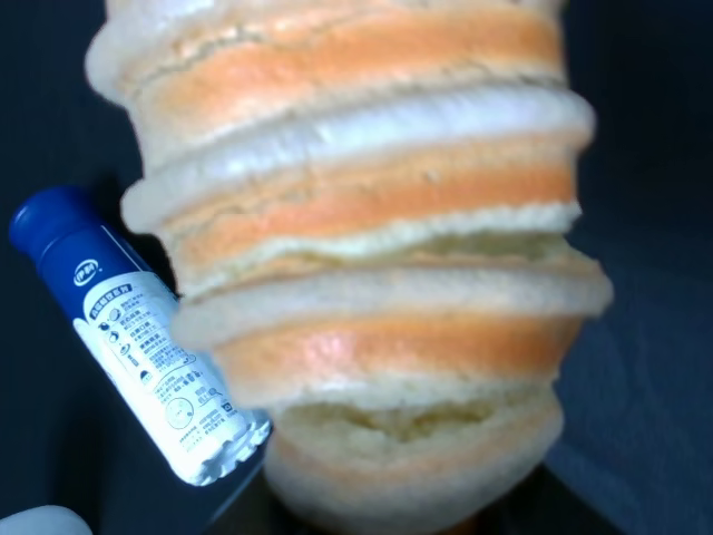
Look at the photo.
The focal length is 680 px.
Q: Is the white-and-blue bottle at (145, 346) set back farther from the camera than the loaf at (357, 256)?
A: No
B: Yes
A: B
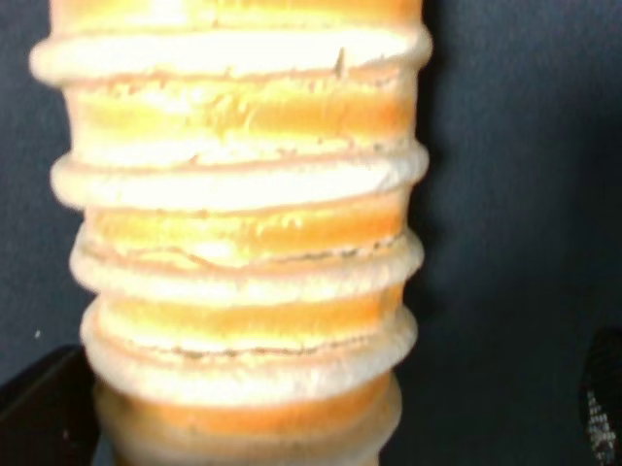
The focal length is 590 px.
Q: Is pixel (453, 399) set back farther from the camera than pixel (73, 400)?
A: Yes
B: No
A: A
